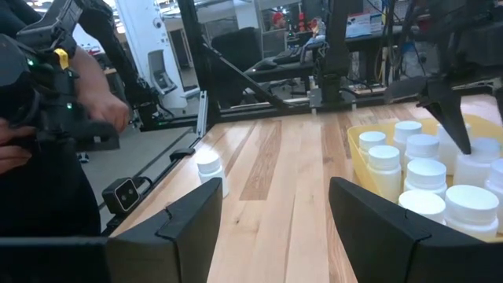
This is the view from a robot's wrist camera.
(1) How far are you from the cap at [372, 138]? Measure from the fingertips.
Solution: 11.6 in.
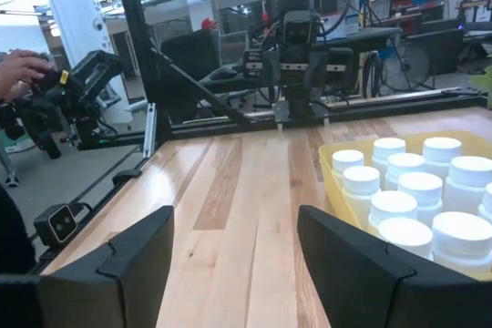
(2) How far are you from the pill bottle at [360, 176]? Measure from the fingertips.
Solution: 10.0 in.
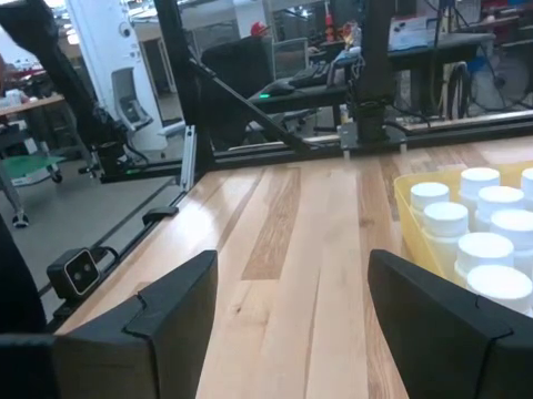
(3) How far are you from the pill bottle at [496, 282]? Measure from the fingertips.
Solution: 7.2 in.
